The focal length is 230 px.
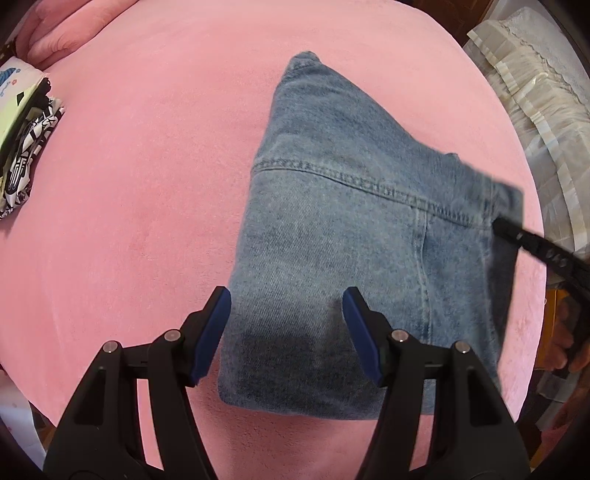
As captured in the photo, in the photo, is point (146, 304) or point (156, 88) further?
point (156, 88)

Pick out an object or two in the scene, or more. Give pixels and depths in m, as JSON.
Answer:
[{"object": "pink blanket", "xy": [148, 185], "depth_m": 0.245}]

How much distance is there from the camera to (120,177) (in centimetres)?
24.5

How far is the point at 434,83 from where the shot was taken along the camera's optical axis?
1.245 ft

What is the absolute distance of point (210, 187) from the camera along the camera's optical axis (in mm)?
250

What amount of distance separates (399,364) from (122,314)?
0.918 ft

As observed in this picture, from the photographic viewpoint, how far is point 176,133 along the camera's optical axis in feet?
0.88

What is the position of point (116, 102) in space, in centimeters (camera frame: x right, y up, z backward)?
(-33.6, 25.5, -28.3)

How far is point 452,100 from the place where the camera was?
0.37m

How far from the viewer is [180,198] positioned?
244mm

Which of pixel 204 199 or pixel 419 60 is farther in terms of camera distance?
pixel 419 60

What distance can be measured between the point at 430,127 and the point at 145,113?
0.50 m

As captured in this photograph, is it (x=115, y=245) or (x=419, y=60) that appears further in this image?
(x=419, y=60)

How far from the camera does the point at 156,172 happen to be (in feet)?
0.82

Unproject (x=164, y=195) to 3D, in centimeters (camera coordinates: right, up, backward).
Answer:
(-15.4, 4.9, -24.4)

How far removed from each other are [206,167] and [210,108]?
0.357ft

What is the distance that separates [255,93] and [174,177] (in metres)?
0.18

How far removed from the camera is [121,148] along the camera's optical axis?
257mm
